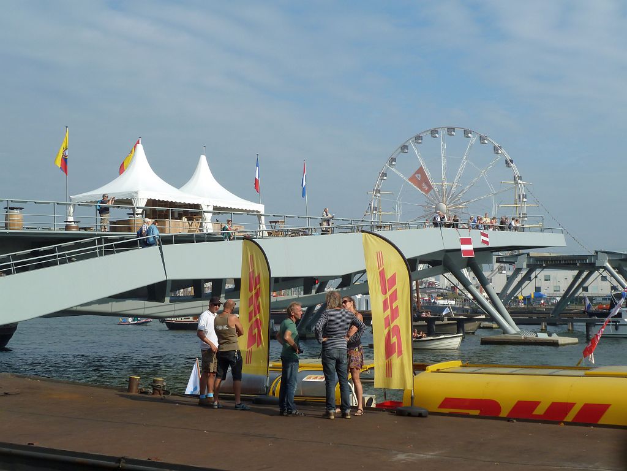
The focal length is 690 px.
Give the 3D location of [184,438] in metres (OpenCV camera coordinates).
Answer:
(-1.62, 2.55, 8.73)

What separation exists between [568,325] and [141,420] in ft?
217

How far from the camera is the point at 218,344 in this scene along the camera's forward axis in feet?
38.8

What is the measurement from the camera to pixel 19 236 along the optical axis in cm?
2738

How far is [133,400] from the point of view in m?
12.3

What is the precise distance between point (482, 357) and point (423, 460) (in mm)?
34965

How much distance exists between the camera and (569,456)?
7.46 meters

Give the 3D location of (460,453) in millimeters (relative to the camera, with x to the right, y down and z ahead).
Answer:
(1639, 2423, 7723)

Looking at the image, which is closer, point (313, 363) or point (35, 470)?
point (35, 470)

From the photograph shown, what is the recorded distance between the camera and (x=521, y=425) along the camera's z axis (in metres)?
9.36

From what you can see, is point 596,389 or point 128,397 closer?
point 596,389

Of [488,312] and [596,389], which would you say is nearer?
[596,389]

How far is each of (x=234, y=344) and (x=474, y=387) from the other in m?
4.04

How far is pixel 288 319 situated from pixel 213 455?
3.62m

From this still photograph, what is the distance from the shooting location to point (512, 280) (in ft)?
250

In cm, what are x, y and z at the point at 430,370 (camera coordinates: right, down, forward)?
(216, 249, 1277)

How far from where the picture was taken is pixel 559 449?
784cm

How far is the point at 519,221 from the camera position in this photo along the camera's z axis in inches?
2114

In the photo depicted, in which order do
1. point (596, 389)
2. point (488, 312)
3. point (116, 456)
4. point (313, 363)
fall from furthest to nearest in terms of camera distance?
1. point (488, 312)
2. point (313, 363)
3. point (596, 389)
4. point (116, 456)

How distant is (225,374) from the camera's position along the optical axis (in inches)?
467

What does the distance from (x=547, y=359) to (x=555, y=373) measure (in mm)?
29887

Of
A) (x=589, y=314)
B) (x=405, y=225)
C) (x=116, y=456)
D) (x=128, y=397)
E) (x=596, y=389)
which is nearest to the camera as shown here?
(x=116, y=456)

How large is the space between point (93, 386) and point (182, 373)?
707 inches
